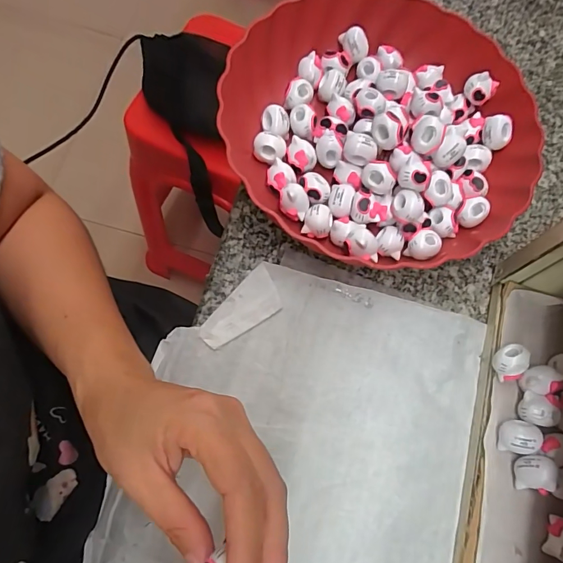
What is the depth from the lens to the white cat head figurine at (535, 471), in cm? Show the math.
Opposite edges: (512, 473), (558, 473)
Actual size across the view ~ 2.9 cm
Size in pixels = 558 - 512 = 46 px
Focal length ~ 410 px
Distance = focal length * actual size / size in pixels = 410 * 2.9 / 46 = 25.8 cm
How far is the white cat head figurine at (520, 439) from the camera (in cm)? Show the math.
Opposite edges: (497, 437), (544, 437)
Actual size across the view ~ 3.1 cm
Size in pixels = 544 - 497 = 47 px
Distance = focal length * actual size / size in pixels = 410 * 3.1 / 47 = 27.0 cm
